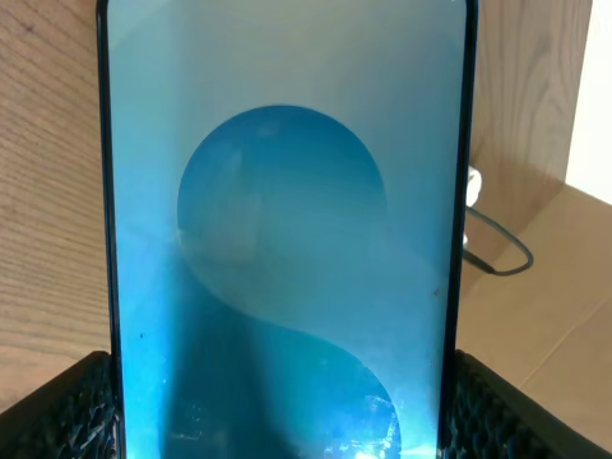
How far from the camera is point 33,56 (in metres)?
0.154

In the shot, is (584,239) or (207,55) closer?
(207,55)

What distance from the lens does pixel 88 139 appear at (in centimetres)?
18.6

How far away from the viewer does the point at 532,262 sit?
0.770 m

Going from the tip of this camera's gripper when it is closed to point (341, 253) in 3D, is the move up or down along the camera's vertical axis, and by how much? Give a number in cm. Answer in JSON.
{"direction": "up", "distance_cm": 2.9}

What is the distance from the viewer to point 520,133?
1.686 feet

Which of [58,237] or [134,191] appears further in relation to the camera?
[58,237]

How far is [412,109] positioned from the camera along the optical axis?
0.081 meters

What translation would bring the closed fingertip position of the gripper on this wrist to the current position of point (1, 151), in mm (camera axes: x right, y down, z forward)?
(-121, -67, 70)

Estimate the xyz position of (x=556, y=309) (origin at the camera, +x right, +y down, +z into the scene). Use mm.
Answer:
(428, 136, 723)

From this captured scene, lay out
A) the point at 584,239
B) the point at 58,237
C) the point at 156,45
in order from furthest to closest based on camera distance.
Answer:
the point at 584,239 → the point at 58,237 → the point at 156,45

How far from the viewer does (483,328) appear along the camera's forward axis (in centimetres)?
75.9

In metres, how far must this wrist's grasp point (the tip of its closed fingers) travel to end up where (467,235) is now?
0.568

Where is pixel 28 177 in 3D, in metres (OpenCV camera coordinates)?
(-0.125, -0.023, 0.179)

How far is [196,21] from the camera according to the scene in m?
0.075

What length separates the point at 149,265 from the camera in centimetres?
8.6

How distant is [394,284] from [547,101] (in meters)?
0.530

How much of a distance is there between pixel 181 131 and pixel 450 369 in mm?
76

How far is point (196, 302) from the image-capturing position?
0.290 feet

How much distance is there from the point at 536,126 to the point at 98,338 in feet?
1.791

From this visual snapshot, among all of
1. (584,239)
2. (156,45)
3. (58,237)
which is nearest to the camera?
(156,45)

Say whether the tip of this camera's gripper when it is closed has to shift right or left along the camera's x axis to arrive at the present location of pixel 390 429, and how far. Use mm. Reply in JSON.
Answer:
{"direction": "right", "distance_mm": 25}

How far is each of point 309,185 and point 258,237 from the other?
0.59 inches

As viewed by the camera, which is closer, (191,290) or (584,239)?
(191,290)

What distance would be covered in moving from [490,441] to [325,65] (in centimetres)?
7.6

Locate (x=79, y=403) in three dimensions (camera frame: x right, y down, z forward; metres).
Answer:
(-0.042, 0.032, 0.074)
